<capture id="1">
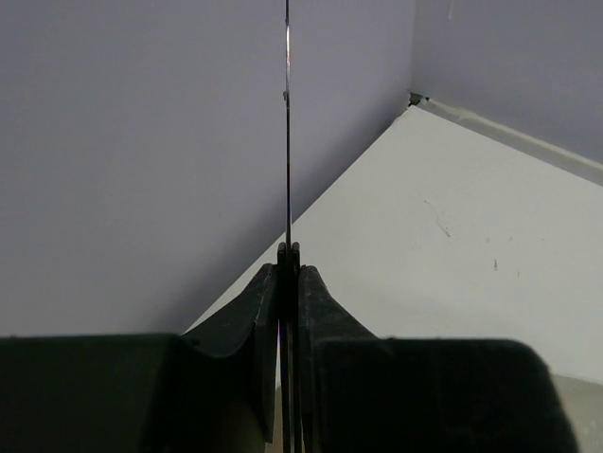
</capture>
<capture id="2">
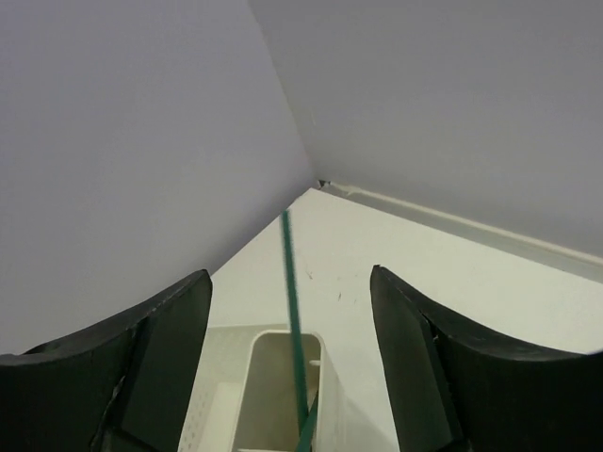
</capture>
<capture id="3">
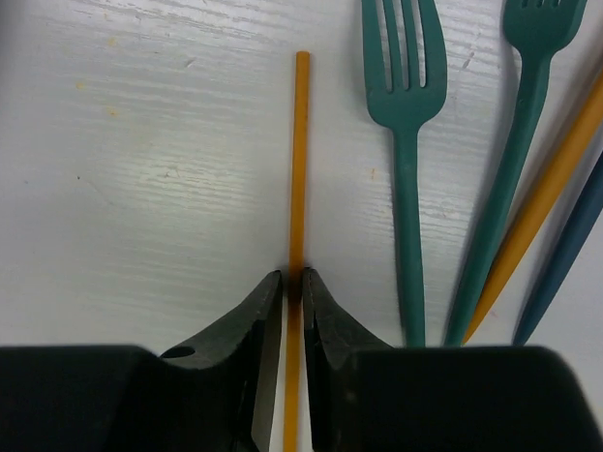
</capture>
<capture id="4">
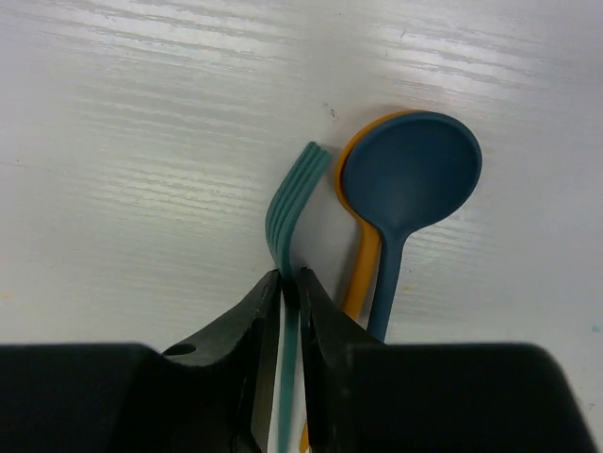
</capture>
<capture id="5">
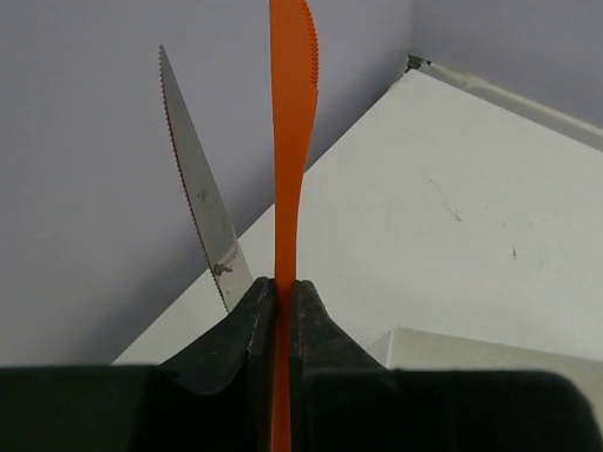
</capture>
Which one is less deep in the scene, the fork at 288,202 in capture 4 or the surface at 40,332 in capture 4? fork at 288,202 in capture 4
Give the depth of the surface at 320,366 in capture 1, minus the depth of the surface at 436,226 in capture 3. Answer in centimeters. -10.7
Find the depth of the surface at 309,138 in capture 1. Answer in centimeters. 37.7
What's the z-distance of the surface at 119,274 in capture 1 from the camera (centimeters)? 29.2
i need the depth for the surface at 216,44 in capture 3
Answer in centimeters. 11.7
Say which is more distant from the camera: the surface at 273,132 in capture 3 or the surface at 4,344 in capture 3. surface at 4,344 in capture 3
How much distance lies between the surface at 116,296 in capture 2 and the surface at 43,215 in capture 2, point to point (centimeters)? 13.1
